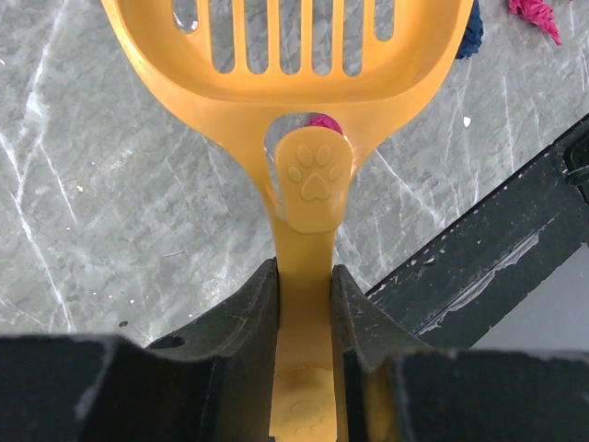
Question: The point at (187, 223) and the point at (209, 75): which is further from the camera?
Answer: The point at (187, 223).

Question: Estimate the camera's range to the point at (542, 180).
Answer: 15.2 in.

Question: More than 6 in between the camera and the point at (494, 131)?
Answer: Yes.

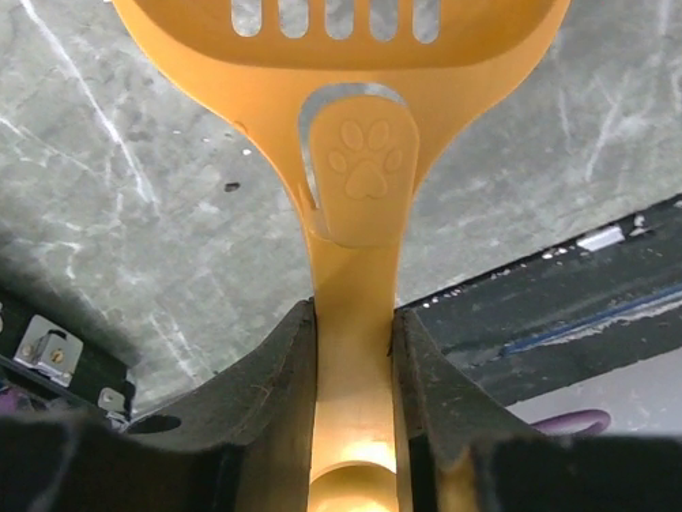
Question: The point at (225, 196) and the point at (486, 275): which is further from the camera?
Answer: The point at (486, 275).

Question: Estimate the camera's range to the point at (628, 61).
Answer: 7.9 in.

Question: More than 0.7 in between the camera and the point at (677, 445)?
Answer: Yes.

